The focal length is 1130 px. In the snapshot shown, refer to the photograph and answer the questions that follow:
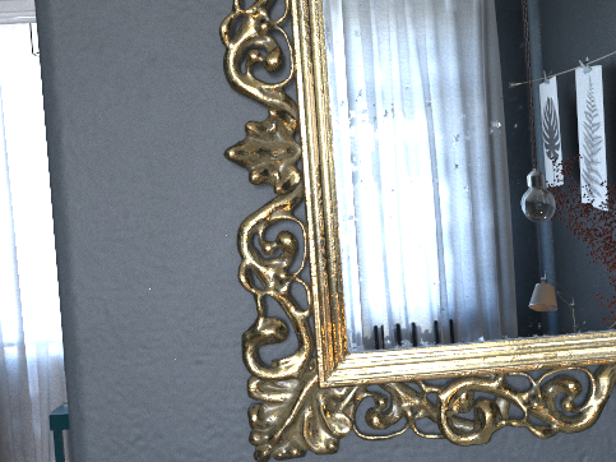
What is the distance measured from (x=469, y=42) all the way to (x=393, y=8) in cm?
11

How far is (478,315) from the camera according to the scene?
1.43 meters

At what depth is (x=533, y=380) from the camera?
4.66 ft

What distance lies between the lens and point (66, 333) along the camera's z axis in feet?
4.73

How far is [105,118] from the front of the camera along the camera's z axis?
56.6 inches

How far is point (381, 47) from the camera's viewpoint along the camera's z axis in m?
1.42

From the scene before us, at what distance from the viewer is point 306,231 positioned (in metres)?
1.41

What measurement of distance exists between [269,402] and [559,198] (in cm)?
45

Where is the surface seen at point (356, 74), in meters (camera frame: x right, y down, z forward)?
(0.06, -0.20, 1.42)

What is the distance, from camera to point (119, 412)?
1.45 m

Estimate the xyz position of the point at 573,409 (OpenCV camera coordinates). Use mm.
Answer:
(337, 226, 1414)

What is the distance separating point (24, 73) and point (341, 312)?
6.02 m

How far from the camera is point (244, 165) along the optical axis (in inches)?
55.1

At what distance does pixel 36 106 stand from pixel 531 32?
19.6 ft

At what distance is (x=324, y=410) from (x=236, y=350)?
0.14m

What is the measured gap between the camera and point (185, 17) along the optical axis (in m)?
1.44

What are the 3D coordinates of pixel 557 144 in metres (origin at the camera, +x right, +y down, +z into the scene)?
(0.32, -0.11, 1.43)

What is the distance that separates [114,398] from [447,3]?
65 centimetres
